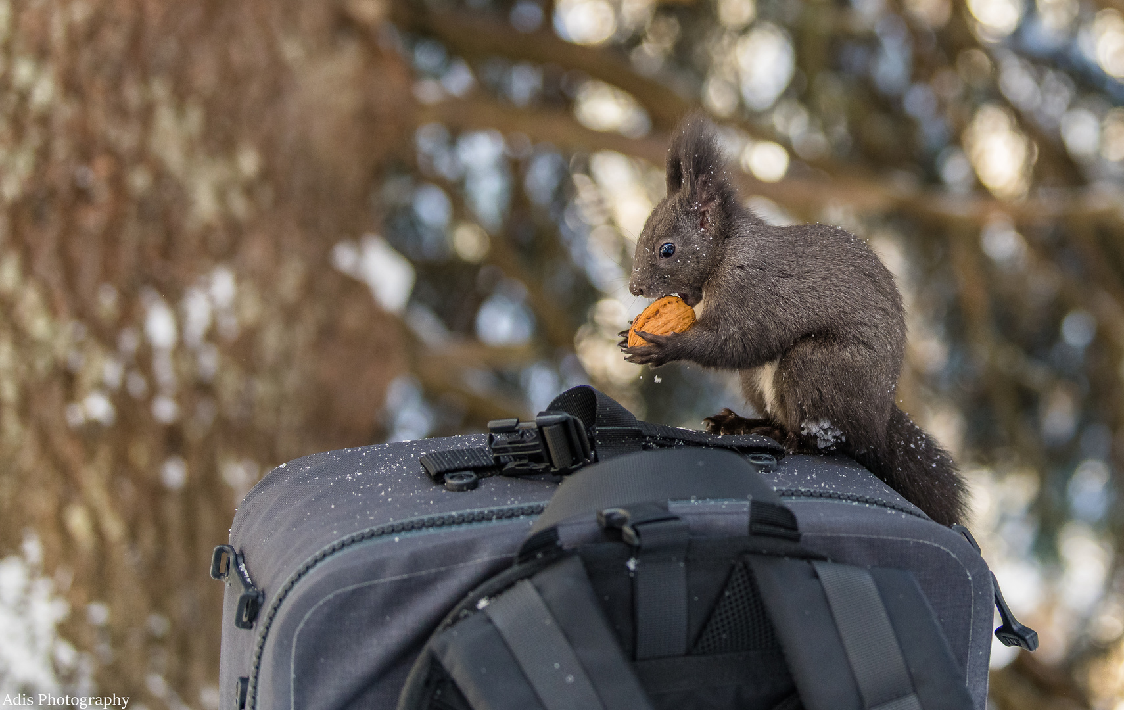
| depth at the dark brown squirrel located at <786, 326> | 0.637 meters |
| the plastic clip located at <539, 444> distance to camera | 0.578 meters |
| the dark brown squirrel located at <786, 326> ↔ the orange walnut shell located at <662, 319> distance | 0.069 meters |
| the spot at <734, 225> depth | 0.680 meters |
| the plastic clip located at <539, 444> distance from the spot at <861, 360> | 0.171 meters |
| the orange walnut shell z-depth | 0.670 meters |
